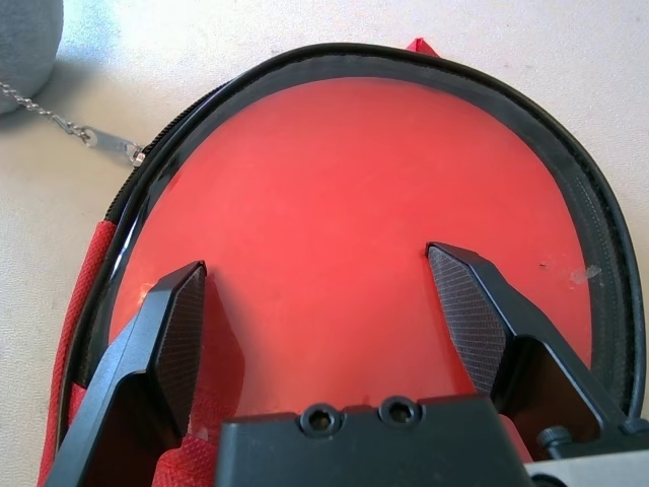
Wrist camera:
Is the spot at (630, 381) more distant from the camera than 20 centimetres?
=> nope
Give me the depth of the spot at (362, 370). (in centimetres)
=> Around 11.4 centimetres.
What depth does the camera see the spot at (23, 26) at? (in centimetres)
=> Approximately 16.2 centimetres.
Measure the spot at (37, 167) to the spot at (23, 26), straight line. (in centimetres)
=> Straight line: 5.7 centimetres.
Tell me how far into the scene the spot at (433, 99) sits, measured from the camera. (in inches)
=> About 6.0 inches.
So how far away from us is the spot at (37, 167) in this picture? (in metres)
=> Around 0.166 metres.
